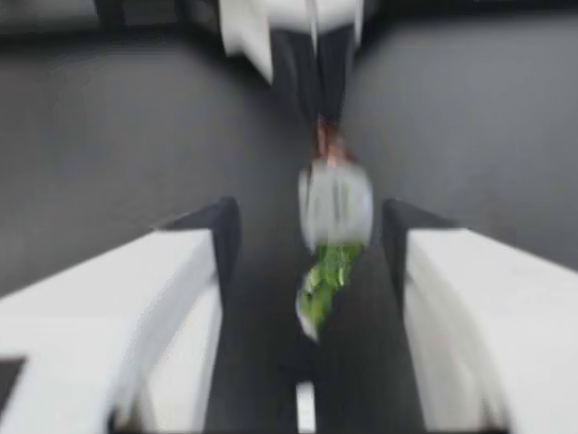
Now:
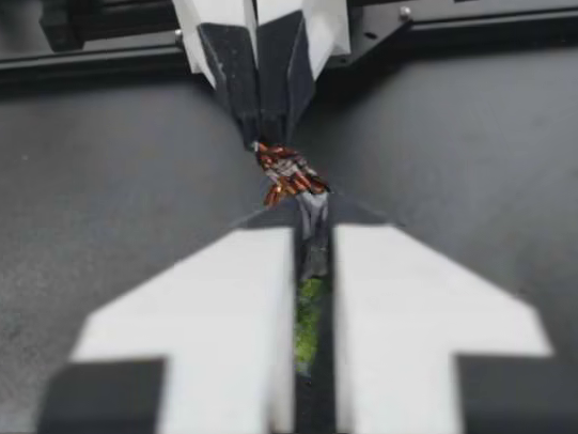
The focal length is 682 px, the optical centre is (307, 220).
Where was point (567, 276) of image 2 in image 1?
[536, 225]
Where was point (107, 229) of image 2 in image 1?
[109, 176]
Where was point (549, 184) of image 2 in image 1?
[524, 141]
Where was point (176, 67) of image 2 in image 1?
[178, 25]
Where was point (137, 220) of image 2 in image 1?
[138, 169]
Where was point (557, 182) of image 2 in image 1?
[531, 139]
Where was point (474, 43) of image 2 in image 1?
[459, 6]
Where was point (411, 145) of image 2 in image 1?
[397, 103]
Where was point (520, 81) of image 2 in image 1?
[501, 44]
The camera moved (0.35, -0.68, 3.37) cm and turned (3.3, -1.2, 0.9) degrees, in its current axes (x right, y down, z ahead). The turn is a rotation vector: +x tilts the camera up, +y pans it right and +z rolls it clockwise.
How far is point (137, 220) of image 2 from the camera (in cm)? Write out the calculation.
Same point in image 1: (138, 169)
Lens distortion: small
With the camera's turn undone = (138, 169) rotated by (-3.3, 1.2, -0.9) degrees = (153, 211)
Parallax in x = 153 - 137 = 16 px
Pixels from centre = 153 - 307 = -154 px
Depth = (focal length * move right - pixels from centre * move ahead) / parallax = (682 * 0.35 - (-154) * 3.37) / 16 = (238.7 - (-518.98)) / 16 = 757.68 / 16 = 47.4 cm
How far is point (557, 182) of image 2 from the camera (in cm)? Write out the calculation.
Same point in image 1: (531, 139)
Lens distortion: small
With the camera's turn undone = (531, 139) rotated by (-3.3, 1.2, -0.9) degrees = (545, 175)
Parallax in x = 545 - 557 = -12 px
Pixels from centre = 545 - 307 = 238 px
Depth = (focal length * move right - pixels from centre * move ahead) / parallax = (682 * 0.35 - 238 * 3.37) / (-12) = (238.7 - 802.06) / (-12) = -563.36 / (-12) = 46.9 cm
